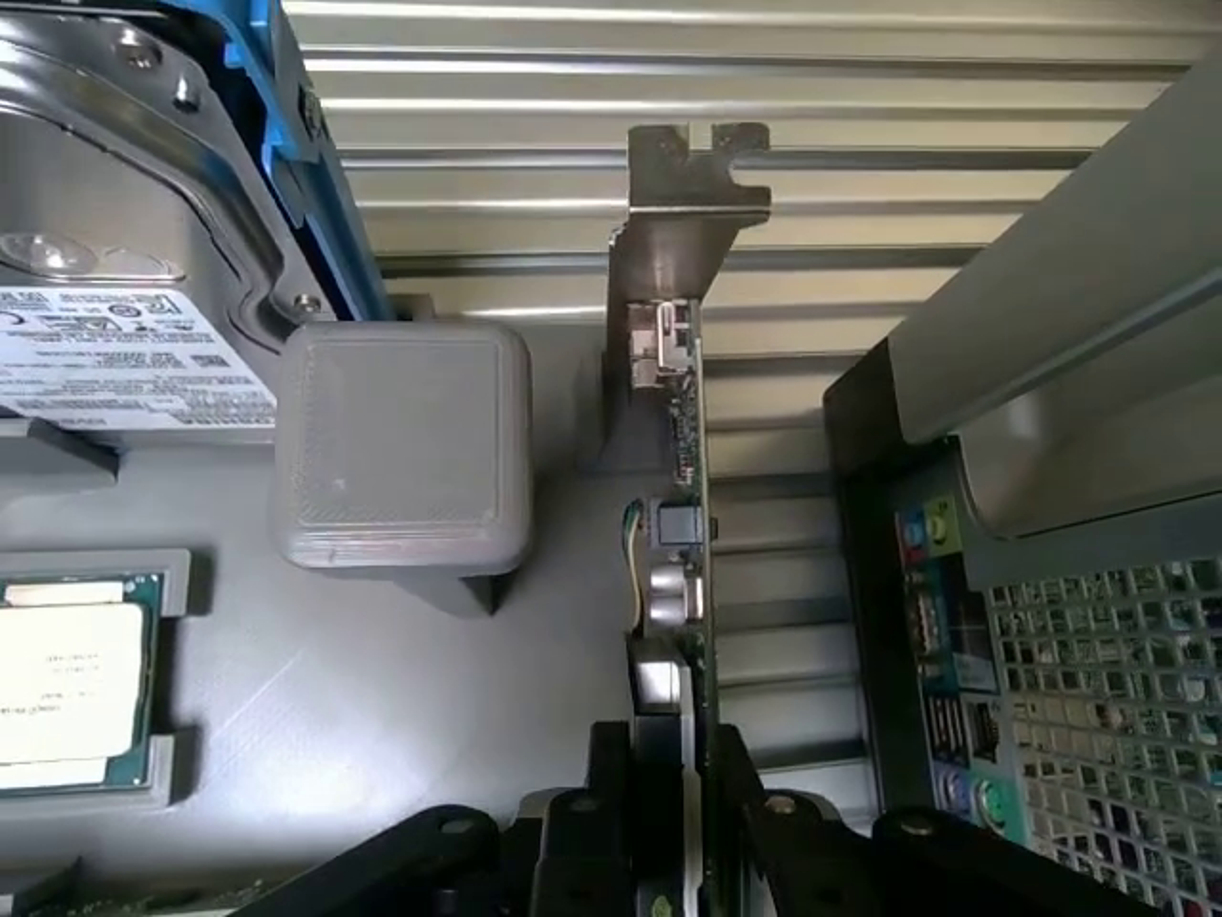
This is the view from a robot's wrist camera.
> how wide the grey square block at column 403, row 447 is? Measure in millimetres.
Close to 28 millimetres.
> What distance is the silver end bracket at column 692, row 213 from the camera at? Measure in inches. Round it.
About 4 inches.
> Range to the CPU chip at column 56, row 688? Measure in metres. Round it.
Maybe 0.19 metres.
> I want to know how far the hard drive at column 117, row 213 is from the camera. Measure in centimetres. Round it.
Depth: 10 centimetres.
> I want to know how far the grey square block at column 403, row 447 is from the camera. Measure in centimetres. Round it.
Maybe 8 centimetres.
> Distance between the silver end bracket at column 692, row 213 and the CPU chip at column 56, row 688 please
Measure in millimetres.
About 191 millimetres.
